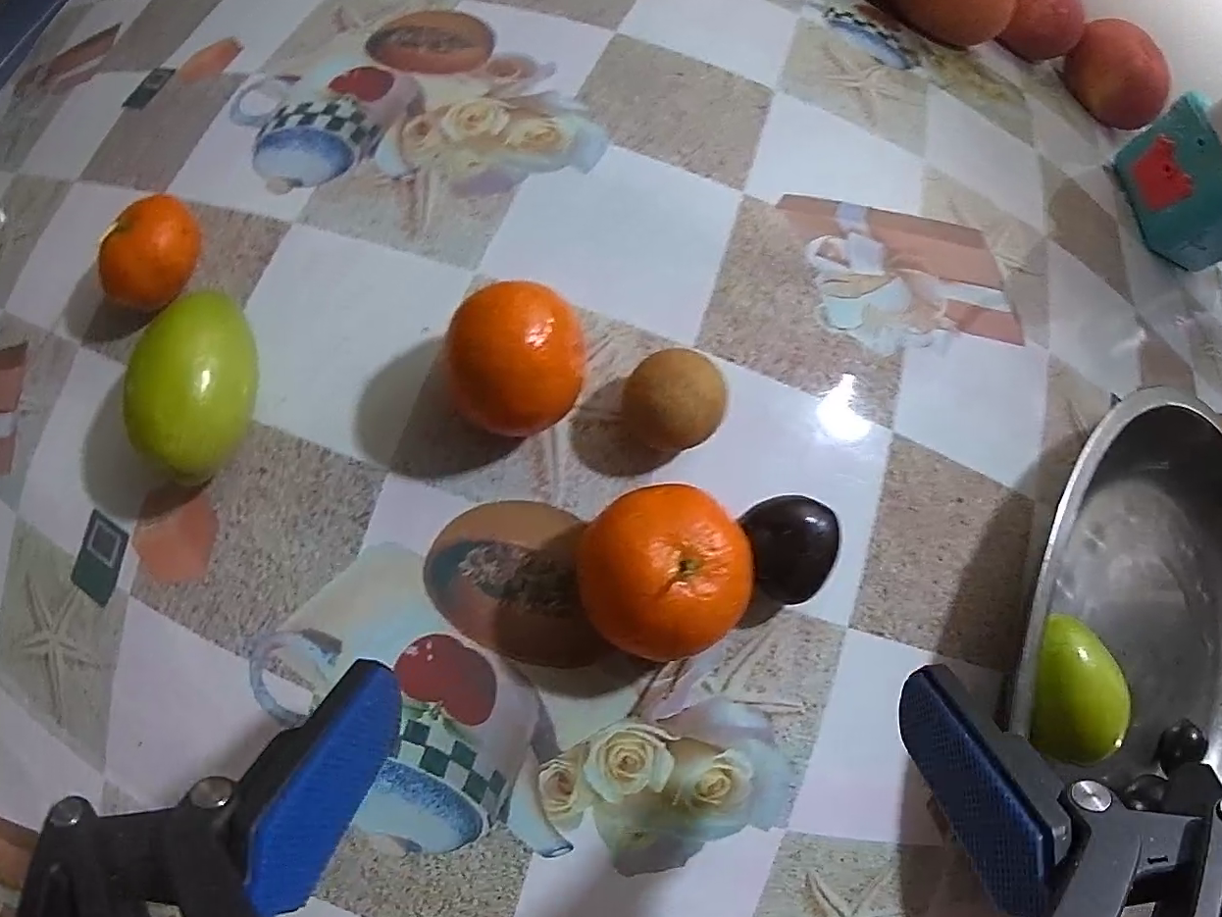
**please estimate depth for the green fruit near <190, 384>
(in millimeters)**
110 mm or so.

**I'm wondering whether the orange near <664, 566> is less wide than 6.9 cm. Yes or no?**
yes

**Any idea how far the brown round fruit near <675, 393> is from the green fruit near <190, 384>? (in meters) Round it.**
The distance is about 0.12 m.

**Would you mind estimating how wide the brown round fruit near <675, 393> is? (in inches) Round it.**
I'd estimate 1 in.

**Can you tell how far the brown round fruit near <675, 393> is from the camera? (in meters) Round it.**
Maybe 0.14 m.

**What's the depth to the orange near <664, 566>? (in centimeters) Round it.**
Depth: 12 cm.

